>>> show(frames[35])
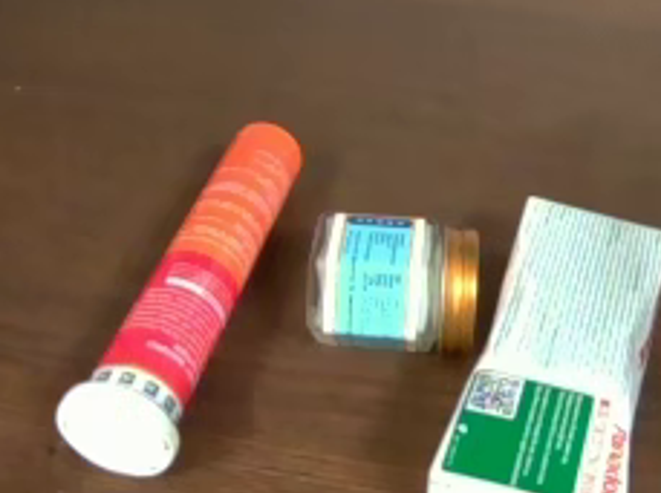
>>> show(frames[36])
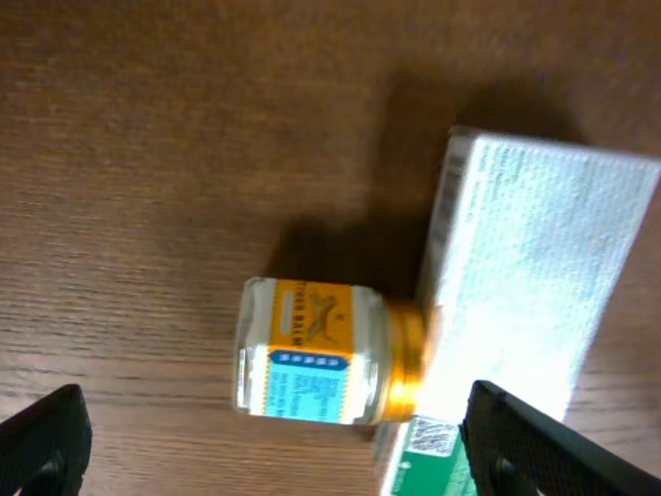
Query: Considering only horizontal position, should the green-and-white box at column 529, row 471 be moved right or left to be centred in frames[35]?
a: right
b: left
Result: b: left
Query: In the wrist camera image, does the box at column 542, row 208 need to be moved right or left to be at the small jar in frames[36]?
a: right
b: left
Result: b: left
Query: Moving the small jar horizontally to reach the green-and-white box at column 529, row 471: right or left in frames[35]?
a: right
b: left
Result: a: right
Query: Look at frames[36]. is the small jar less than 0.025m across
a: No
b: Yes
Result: a: No
